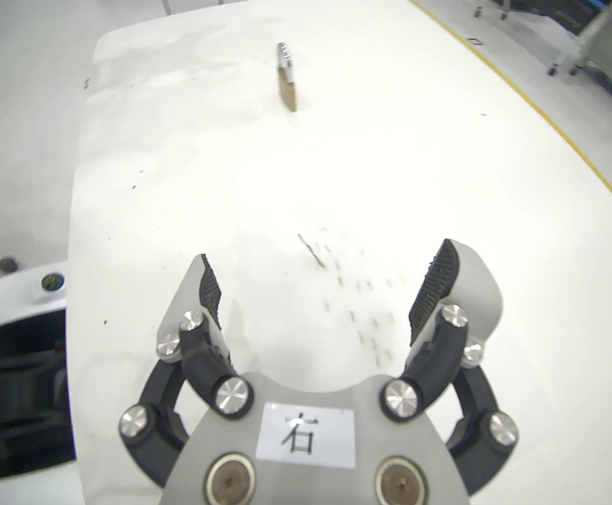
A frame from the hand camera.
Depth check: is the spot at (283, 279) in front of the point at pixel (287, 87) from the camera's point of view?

yes

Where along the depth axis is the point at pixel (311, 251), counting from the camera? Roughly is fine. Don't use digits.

twenty centimetres

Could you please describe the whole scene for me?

A grey and black two-fingered gripper is held open above a white table that has some dark marks on its surface. A small object, part silvery and part brown, is on the table beyond the gripper. Around the table there is a pale floor with a yellow line on it, and some wheeled furniture legs are visible in the background.

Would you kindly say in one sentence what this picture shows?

It shows an open robotic gripper with a label bearing the character 右, over a white table with a small silver and brown object on it.

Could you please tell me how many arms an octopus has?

An octopus has eight arms.

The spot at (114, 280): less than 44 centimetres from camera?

yes

